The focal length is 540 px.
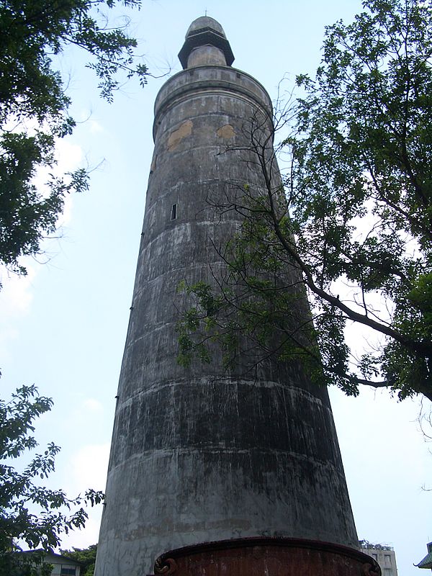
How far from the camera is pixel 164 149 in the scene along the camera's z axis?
19484mm

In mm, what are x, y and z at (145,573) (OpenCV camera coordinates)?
(-1434, 5771, 10984)

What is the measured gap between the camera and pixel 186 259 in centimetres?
1545

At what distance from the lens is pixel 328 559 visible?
6898mm

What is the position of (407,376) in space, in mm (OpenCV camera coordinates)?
(3375, 1557, 9594)

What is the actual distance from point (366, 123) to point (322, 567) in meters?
8.73

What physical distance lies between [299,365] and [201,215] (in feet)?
17.8

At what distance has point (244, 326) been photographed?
13062 mm

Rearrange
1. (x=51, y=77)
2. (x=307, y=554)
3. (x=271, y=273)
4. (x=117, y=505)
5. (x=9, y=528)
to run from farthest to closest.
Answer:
(x=271, y=273) > (x=117, y=505) > (x=51, y=77) > (x=9, y=528) > (x=307, y=554)

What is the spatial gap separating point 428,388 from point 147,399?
6715 mm

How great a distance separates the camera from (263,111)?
21000 millimetres

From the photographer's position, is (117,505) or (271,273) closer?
(117,505)

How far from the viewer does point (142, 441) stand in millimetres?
12789

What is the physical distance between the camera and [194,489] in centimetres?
1157

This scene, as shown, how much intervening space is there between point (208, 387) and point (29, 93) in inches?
292

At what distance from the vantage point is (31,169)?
11070mm

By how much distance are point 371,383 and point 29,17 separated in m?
9.17

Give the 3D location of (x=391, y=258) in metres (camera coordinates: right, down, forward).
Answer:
(3.70, -0.61, 11.45)

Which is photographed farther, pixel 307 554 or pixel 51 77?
pixel 51 77

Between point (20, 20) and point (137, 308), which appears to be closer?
point (20, 20)

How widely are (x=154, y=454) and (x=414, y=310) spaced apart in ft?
21.4

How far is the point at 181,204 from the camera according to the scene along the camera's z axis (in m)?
17.0

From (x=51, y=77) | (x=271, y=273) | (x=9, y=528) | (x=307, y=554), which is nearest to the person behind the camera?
(x=307, y=554)
